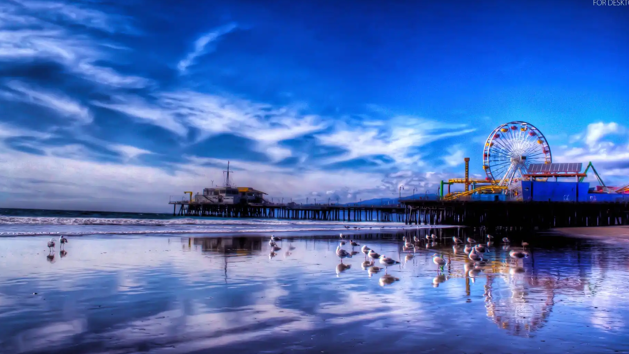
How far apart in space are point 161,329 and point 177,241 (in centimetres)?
1668

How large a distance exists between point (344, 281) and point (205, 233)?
69.6 ft

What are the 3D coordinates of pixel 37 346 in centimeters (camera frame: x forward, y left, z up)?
(526, 327, -201)

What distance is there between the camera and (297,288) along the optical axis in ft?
30.8

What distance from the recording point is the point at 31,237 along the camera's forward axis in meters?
22.4

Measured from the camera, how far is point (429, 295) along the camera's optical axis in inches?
332

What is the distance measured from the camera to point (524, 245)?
20834mm

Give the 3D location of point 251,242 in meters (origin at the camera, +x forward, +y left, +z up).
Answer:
(22.42, 3.17, -3.32)

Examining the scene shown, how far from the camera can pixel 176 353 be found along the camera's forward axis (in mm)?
5012

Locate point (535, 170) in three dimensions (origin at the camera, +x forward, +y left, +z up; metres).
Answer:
(64.59, -32.43, 0.87)

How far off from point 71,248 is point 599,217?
196ft

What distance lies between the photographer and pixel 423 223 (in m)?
68.2

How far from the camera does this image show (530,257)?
53.3 feet

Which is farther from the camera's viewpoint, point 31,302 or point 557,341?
point 31,302

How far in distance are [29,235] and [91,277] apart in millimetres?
16571

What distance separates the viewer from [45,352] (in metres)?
5.05

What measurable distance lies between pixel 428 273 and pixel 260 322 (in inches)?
252

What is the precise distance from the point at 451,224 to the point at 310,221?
2285cm

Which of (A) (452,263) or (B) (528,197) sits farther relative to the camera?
(B) (528,197)

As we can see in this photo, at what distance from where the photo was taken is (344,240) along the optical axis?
69.5 feet

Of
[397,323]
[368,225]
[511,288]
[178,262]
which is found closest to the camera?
[397,323]

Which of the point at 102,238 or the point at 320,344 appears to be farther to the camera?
the point at 102,238

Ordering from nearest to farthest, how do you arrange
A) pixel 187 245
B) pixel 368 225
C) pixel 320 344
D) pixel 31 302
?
1. pixel 320 344
2. pixel 31 302
3. pixel 187 245
4. pixel 368 225
